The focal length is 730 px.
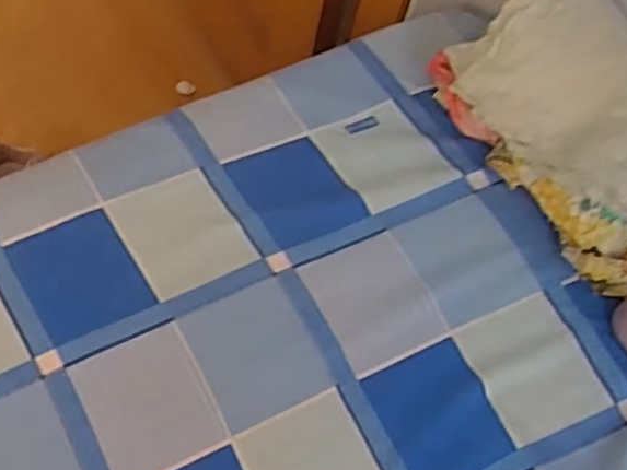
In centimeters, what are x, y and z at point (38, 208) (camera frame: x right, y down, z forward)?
(-22.5, -2.2, 58.5)

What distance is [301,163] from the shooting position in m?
0.646

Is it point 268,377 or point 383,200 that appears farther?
point 383,200

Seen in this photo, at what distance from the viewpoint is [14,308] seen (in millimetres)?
537

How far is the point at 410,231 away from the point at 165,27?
845mm

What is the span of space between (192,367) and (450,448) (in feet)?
0.655

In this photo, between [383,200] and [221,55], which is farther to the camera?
[221,55]

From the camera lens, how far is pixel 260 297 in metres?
0.572

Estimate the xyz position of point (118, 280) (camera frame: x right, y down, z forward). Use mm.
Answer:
(-154, 36, 564)

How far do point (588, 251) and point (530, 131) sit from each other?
0.105 meters

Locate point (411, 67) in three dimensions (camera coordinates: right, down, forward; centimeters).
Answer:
(8.7, -15.1, 70.2)

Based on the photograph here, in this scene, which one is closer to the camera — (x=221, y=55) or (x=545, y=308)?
(x=545, y=308)

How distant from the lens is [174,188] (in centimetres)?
61.4

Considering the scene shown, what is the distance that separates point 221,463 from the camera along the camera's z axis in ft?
1.658

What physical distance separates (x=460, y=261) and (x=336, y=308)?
0.109 m

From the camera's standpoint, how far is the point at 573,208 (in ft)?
1.950

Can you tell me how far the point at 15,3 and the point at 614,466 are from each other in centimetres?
120.1

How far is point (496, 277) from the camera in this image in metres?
0.599

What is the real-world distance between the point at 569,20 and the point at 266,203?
269mm

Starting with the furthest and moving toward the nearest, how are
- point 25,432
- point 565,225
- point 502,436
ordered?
point 565,225, point 502,436, point 25,432

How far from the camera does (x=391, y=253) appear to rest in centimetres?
60.6

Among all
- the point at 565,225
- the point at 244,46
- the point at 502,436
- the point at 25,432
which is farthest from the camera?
the point at 244,46

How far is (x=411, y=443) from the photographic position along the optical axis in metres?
0.532
